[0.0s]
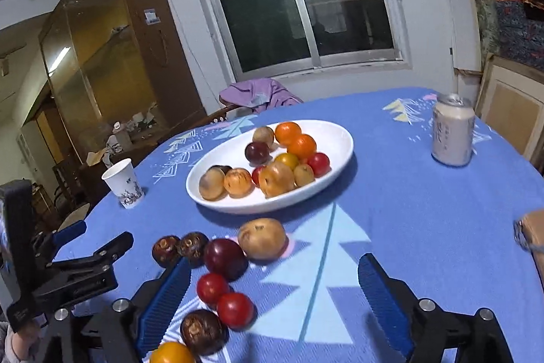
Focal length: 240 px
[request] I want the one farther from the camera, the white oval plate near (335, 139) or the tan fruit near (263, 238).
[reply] the white oval plate
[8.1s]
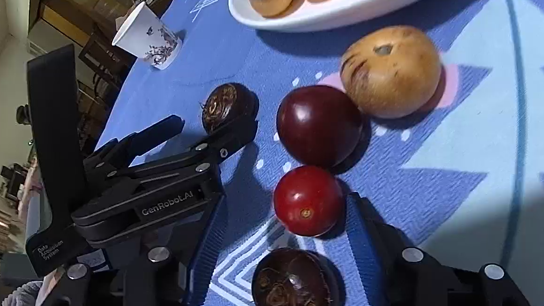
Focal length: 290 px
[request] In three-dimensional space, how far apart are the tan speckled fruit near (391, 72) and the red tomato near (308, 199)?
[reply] ~6.1 centimetres
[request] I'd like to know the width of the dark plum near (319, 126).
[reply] ~4.0 centimetres
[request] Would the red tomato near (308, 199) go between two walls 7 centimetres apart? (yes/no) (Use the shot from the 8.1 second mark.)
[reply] yes
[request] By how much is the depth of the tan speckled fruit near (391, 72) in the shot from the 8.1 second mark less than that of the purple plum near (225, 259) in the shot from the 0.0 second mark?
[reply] 10.0 centimetres
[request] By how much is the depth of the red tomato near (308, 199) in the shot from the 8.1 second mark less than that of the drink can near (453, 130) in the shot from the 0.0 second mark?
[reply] 12.0 centimetres
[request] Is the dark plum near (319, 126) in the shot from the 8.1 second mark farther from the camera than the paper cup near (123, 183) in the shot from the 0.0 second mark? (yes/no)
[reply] no
